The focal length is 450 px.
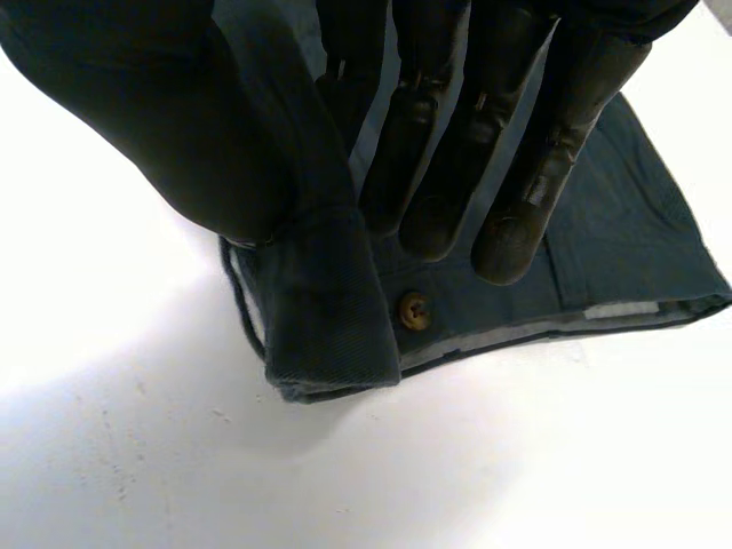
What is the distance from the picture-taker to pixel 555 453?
22.5cm

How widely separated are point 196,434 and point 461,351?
5.11 inches

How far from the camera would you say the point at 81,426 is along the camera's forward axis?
156mm

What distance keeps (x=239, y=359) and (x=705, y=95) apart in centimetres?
55.1

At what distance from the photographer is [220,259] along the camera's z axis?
0.652ft

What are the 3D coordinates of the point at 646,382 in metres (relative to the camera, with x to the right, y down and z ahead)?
(0.172, 0.068, 0.270)

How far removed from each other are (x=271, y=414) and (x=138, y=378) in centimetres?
5.2

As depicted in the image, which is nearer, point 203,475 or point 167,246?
point 203,475

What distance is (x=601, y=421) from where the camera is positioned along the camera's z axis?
0.245 metres

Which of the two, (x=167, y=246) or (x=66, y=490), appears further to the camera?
(x=167, y=246)

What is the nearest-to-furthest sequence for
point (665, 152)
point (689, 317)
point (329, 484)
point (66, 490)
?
point (66, 490), point (329, 484), point (689, 317), point (665, 152)

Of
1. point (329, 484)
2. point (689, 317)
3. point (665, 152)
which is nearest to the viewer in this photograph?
point (329, 484)

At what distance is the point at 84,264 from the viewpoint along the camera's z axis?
0.178 meters

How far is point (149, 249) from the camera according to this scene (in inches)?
7.46

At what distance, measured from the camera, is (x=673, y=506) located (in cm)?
24.0

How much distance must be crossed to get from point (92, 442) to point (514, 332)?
198mm

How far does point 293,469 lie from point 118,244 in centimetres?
11.6

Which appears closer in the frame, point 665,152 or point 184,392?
point 184,392

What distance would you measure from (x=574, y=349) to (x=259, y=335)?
180 millimetres

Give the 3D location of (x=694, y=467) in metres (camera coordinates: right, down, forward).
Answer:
(0.192, 0.113, 0.257)

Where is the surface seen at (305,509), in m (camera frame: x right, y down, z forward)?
(-0.021, 0.092, 0.172)

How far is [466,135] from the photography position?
0.401 ft

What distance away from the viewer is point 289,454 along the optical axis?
0.178 m
